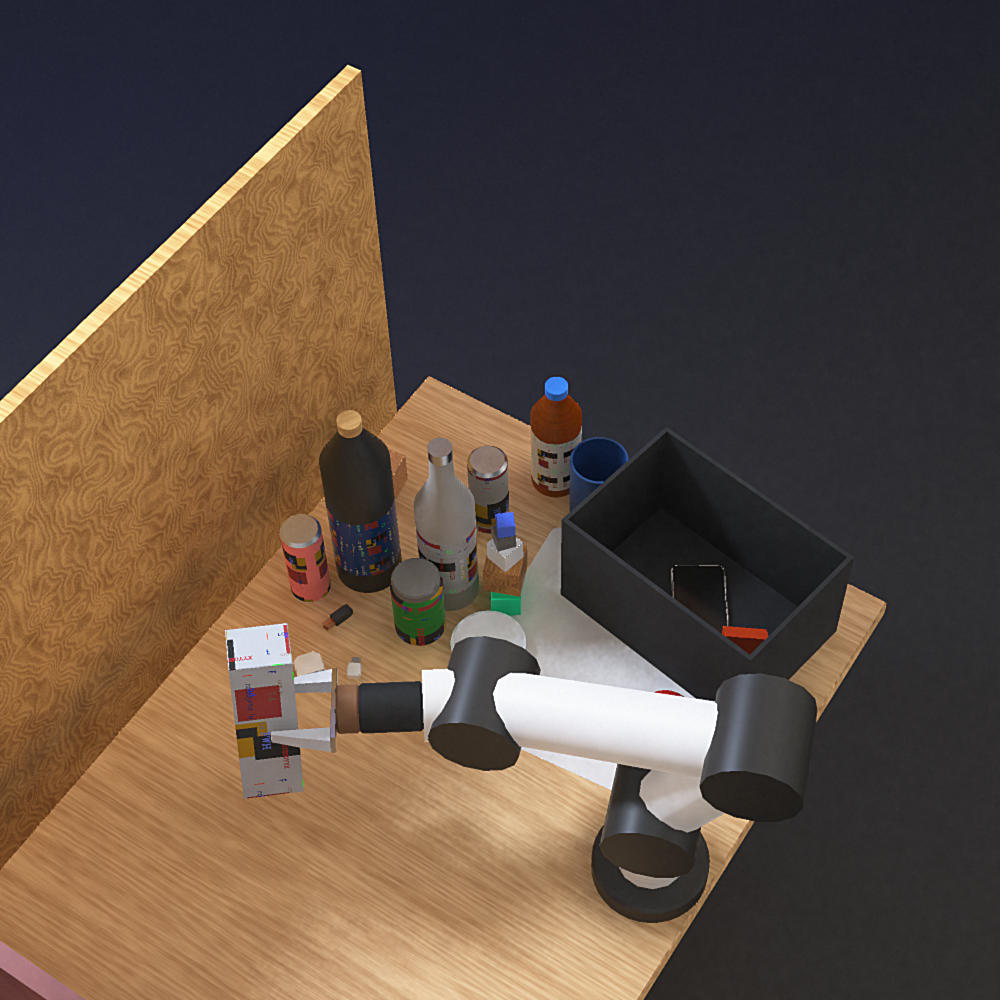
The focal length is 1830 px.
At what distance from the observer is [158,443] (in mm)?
2220

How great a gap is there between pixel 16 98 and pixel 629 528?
222.2 centimetres

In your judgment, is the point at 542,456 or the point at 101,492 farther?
the point at 542,456

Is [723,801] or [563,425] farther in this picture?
[563,425]

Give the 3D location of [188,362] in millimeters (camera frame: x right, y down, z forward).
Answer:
(-375, -165, 2197)

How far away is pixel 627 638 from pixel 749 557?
0.199 meters

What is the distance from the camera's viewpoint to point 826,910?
2.876 metres

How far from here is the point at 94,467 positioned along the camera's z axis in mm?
2121

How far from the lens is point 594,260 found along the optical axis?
371.1 centimetres

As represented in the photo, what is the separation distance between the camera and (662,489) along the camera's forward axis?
8.028 feet

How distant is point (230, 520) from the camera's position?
247.0 cm

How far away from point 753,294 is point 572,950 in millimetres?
1841

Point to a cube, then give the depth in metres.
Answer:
[505, 525], 2.268 metres

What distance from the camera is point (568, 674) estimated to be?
2.334 metres

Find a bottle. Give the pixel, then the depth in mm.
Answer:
(448,527), 2244 mm

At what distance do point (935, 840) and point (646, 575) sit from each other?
85.7 centimetres

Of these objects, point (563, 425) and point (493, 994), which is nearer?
point (493, 994)

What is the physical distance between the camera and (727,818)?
87.04 inches

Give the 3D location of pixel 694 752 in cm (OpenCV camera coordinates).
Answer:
(20.0, 26.0, 188.3)
